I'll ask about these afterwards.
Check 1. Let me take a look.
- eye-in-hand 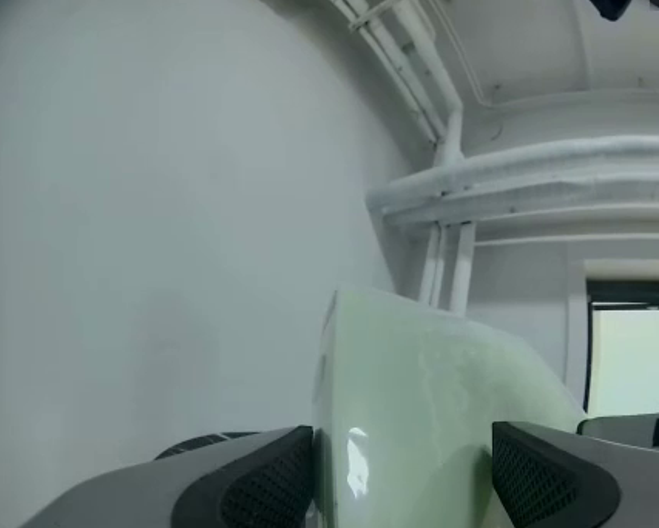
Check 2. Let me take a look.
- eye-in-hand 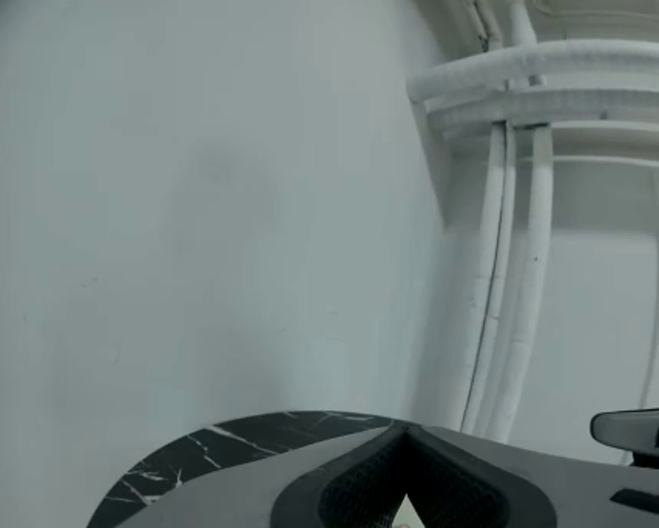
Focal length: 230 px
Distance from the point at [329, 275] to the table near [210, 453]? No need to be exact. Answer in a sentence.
I'd say 506 millimetres.
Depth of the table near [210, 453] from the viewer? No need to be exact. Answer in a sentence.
The camera is 344 millimetres from the table near [210, 453].
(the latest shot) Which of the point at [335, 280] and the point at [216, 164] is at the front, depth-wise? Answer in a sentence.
The nearer one is the point at [216, 164].
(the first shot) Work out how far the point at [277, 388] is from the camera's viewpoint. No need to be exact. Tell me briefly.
About 891 millimetres from the camera.
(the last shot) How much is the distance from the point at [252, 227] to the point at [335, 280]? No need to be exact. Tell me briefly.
Approximately 271 millimetres.
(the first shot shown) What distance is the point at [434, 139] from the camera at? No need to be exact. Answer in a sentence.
Its depth is about 1476 millimetres.
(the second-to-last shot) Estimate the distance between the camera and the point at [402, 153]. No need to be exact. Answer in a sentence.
The depth is 1636 millimetres.
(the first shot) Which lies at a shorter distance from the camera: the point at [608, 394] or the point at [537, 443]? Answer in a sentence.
The point at [537, 443] is nearer.
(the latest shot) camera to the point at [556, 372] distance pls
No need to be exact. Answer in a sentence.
I'd estimate 563 millimetres.
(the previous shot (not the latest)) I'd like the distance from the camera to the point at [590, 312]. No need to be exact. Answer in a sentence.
Its depth is about 742 millimetres.
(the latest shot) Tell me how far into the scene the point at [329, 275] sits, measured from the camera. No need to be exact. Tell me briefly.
Around 674 millimetres.
